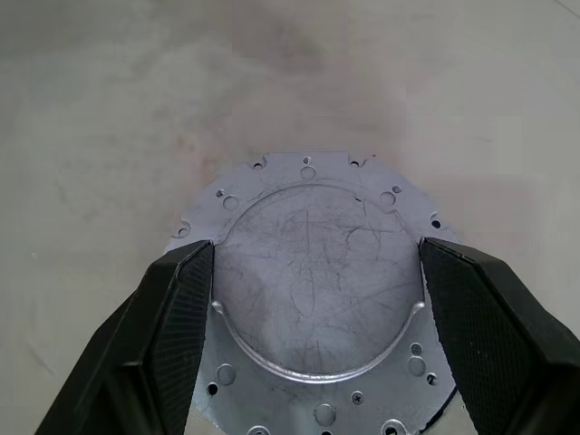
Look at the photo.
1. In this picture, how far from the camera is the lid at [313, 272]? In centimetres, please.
10.1 cm
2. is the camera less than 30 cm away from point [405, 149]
yes
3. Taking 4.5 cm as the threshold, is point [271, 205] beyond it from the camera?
yes
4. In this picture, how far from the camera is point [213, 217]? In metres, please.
0.107 m
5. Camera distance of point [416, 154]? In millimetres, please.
160 mm
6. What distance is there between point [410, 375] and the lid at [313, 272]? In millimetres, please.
36 mm
